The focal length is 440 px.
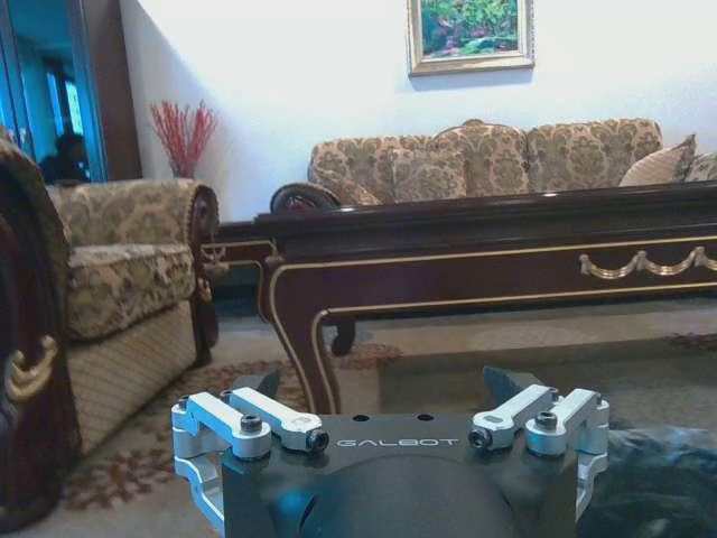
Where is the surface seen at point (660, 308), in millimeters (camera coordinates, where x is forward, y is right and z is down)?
(1921, 1312, 146)

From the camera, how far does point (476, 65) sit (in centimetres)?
279.9

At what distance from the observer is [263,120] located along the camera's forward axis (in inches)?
112.93

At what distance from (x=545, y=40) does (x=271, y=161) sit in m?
1.905

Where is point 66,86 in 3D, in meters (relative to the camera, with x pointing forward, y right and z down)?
(2.529, -1.701, -1.090)

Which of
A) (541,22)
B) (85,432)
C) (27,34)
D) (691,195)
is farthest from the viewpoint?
(541,22)

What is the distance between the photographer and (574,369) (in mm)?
1313

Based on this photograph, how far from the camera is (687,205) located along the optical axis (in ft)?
2.715

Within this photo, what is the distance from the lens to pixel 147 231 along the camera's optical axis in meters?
1.440

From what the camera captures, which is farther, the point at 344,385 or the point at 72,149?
the point at 72,149

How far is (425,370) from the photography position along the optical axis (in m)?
1.397

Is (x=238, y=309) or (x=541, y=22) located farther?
(x=541, y=22)

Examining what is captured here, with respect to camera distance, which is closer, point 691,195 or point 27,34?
point 691,195

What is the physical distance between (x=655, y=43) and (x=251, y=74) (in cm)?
256.7

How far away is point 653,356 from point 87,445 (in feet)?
5.073

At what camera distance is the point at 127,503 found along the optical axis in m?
0.817

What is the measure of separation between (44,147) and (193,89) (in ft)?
3.087

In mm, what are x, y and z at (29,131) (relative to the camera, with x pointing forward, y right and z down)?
(2550, -1930, -837)

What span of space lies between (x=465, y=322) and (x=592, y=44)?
2.116m

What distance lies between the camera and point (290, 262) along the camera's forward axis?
0.868 metres

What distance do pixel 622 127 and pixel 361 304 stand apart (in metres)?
2.436

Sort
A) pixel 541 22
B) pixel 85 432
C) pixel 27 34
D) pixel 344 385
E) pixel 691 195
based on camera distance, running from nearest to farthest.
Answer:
pixel 691 195 < pixel 85 432 < pixel 344 385 < pixel 27 34 < pixel 541 22

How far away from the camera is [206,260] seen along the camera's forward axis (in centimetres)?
183.1
